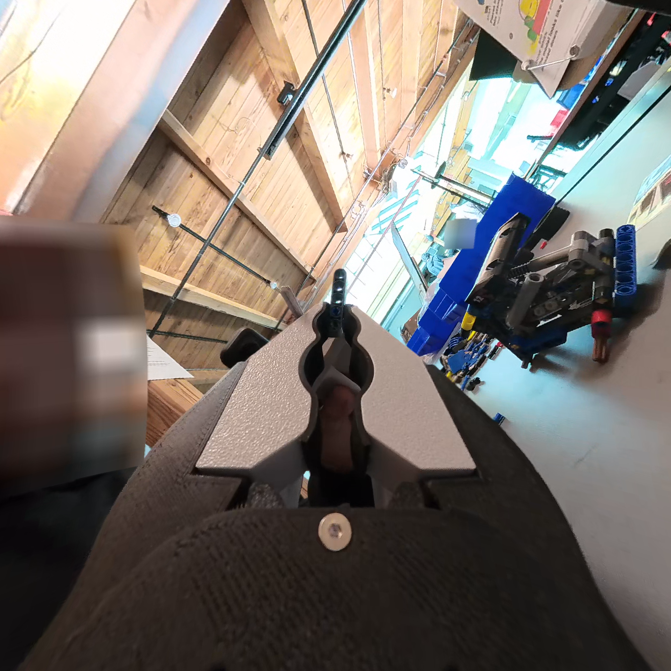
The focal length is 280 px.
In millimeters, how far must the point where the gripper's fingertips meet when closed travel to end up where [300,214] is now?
4905

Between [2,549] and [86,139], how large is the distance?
1.956m

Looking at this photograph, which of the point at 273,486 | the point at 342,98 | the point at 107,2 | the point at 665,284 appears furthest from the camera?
the point at 342,98

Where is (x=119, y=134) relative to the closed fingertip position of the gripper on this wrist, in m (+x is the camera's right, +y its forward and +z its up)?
(-1.084, 1.259, 0.994)

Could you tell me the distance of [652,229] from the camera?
0.559 feet

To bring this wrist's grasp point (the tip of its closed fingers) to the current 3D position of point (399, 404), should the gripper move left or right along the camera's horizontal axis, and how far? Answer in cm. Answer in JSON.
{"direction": "right", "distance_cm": 1.8}

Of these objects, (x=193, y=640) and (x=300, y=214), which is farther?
(x=300, y=214)

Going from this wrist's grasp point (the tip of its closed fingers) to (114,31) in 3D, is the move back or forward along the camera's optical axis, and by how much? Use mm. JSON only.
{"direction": "forward", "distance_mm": 1290}

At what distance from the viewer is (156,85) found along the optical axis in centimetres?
133.3

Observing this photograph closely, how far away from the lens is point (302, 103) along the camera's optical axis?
286.7 centimetres

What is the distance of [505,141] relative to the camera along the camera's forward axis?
4698 mm

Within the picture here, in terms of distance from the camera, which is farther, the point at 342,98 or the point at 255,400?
the point at 342,98

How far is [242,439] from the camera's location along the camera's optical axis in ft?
0.228

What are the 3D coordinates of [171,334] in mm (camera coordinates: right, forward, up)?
(-2079, 3574, 16)

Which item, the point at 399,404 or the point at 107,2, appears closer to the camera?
the point at 399,404

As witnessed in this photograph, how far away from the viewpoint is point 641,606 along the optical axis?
0.070 metres

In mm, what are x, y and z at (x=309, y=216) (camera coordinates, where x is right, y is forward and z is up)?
(-451, 4872, 2059)

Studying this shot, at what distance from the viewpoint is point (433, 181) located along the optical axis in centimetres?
411.7

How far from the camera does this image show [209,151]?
2.808m

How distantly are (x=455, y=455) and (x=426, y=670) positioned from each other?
3.8 centimetres

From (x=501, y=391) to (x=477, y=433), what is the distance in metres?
0.192

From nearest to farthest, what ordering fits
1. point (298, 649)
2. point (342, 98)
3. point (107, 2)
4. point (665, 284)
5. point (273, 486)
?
point (298, 649) → point (273, 486) → point (665, 284) → point (107, 2) → point (342, 98)

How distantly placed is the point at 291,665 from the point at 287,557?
0.46 inches

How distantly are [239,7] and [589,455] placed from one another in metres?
3.662

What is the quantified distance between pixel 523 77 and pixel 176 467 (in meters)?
2.265

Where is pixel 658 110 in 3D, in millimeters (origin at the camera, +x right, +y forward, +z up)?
(347, 303, 241)

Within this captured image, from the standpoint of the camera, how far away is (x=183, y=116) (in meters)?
2.438
